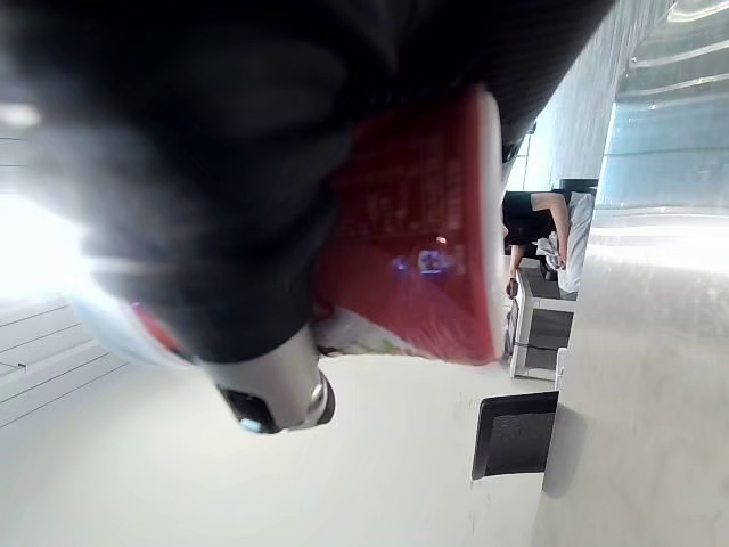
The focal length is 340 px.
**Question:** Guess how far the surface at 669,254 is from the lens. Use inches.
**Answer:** About 8.9 inches from the camera.

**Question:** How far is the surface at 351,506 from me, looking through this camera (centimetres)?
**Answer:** Roughly 102.9 centimetres.

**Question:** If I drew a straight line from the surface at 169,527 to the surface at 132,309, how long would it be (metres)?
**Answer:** About 1.339 metres, straight-line.

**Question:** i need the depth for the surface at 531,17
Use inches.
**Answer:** I'd say 2.4 inches.

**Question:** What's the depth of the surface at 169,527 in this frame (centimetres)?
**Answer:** It's 107.6 centimetres away.

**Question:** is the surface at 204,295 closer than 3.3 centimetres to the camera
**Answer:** nope

